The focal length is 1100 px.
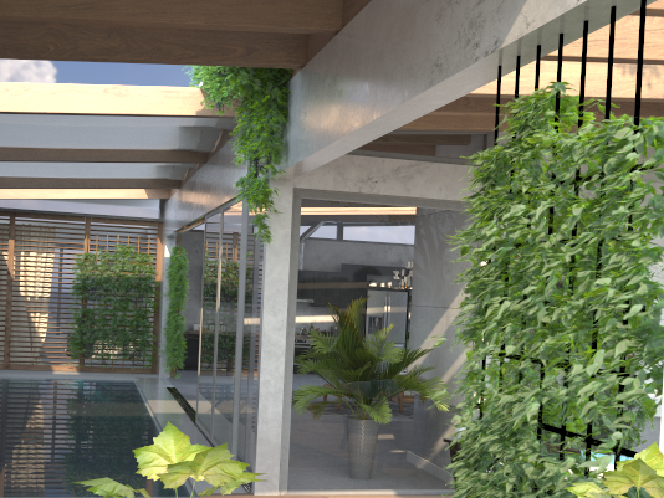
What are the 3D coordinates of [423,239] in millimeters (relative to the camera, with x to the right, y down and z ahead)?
(818, -88, 9849)

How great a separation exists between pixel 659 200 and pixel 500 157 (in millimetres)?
1206

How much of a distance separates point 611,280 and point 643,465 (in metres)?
1.18

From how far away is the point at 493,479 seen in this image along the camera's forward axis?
417cm

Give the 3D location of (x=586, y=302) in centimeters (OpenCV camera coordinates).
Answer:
(81, 17, 346)

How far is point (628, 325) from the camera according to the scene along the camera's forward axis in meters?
3.23

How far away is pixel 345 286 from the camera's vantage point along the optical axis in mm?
9682

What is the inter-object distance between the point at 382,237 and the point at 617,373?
6.61 m

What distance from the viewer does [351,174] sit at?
967 cm

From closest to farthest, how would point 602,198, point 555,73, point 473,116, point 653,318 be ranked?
1. point 653,318
2. point 602,198
3. point 555,73
4. point 473,116

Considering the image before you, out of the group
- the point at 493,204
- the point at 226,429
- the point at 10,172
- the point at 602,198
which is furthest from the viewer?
the point at 10,172

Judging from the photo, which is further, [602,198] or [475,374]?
[475,374]

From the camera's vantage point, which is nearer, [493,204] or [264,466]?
[493,204]

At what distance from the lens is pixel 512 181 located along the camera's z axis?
4166 mm

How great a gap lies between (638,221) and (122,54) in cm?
545

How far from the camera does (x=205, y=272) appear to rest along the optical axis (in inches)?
563

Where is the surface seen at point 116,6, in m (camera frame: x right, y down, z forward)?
(-1.27, -1.43, 6.80)

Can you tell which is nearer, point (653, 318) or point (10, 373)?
point (653, 318)

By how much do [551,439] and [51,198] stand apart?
60.2ft

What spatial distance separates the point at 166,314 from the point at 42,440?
8.91m

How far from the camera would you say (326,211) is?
31.7ft

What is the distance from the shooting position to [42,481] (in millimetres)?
10210

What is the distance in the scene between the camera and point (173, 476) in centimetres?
195
